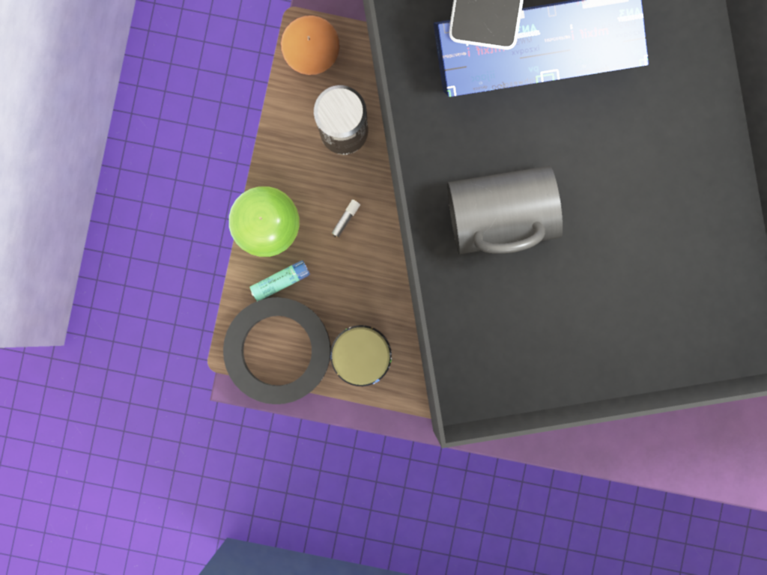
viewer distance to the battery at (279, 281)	5 ft
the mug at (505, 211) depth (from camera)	5 ft
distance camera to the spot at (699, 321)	5 ft
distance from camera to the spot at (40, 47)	6 ft
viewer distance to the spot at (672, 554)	7 ft
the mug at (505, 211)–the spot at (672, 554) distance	3 ft
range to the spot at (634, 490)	7 ft
